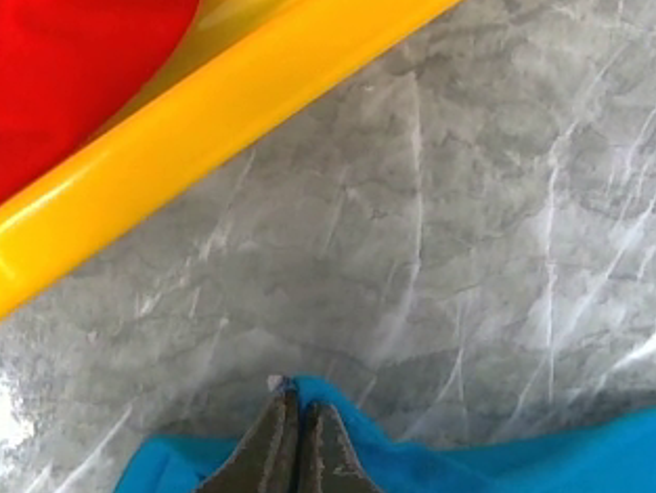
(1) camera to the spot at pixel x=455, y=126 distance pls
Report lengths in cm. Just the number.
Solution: 18.4
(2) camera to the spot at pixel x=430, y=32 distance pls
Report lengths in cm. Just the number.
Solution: 18.0
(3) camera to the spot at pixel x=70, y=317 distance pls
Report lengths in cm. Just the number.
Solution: 17.3
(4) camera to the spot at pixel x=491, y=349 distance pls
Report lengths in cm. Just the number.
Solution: 19.5
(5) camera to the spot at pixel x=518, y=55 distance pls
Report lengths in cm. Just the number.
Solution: 18.5
